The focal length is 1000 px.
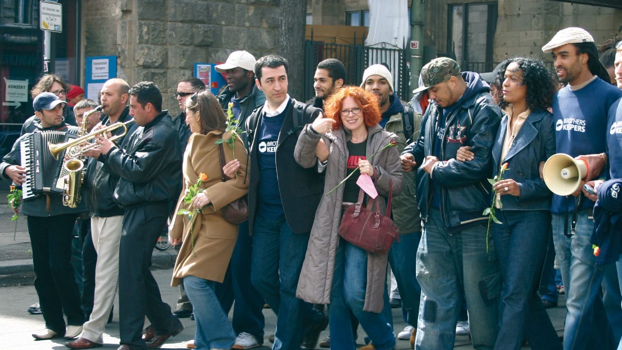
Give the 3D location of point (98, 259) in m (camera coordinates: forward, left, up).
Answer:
(7.64, 1.61, -0.64)

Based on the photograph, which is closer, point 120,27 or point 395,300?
point 395,300

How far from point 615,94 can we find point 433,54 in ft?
38.4

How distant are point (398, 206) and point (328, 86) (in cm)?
110

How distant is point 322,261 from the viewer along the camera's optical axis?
6566 mm

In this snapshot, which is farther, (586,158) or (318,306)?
(318,306)

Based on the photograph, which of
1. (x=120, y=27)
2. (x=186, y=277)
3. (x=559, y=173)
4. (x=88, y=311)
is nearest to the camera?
(x=559, y=173)

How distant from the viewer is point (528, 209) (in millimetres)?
6057

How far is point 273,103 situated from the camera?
7.18 meters

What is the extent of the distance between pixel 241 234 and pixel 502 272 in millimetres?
2227

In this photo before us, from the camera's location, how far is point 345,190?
669 centimetres

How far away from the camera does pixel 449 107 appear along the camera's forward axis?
21.7 feet

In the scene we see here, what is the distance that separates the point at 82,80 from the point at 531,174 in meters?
13.1

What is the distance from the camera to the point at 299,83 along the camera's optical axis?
15.7 m

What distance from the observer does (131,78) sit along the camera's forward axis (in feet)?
55.7

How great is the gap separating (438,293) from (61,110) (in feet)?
12.4

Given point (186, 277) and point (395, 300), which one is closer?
point (186, 277)

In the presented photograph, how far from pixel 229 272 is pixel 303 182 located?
1.47m

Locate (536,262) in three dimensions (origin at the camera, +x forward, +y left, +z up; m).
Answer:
(6.05, -1.38, -0.53)

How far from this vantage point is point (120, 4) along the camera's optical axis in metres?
17.0

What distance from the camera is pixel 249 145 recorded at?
24.2 ft

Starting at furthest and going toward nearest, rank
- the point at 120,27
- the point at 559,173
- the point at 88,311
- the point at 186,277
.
the point at 120,27 > the point at 88,311 > the point at 186,277 > the point at 559,173

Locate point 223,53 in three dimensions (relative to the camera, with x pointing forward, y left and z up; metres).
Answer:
(17.90, 1.57, 2.17)
